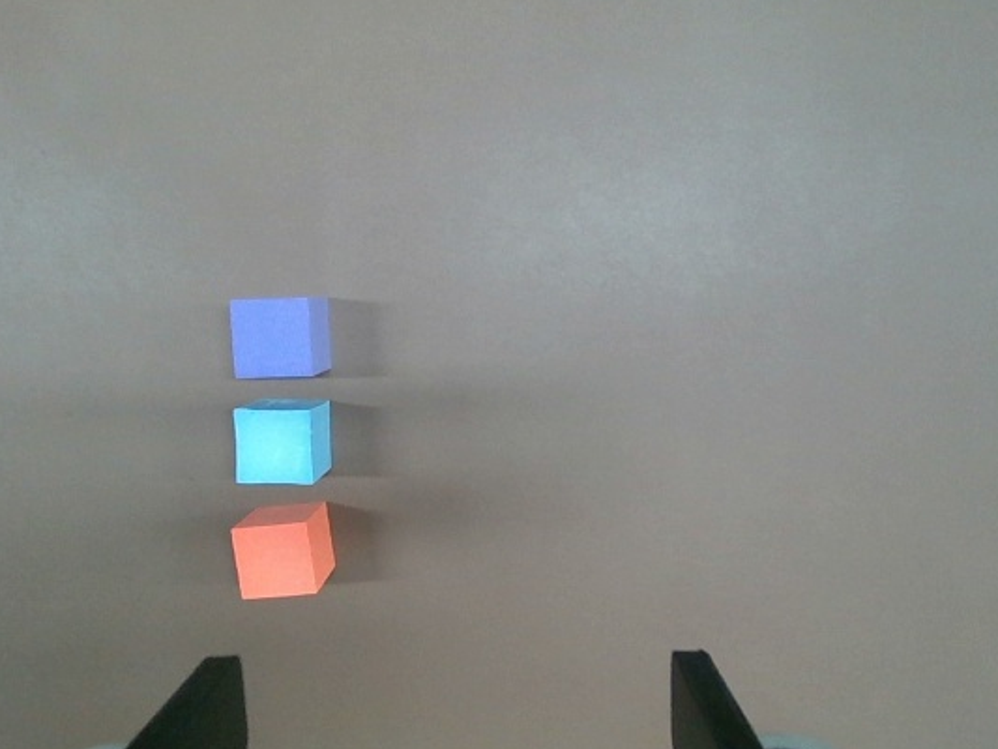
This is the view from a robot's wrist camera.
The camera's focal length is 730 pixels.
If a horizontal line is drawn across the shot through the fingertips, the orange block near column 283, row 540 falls above it.
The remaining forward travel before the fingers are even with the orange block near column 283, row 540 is 15.9 in.
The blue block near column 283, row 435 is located 16.3 in from the end effector's fingertips.
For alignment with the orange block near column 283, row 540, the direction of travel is left.
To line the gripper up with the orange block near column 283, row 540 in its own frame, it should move 6.4 in to the left and 3.8 in down.
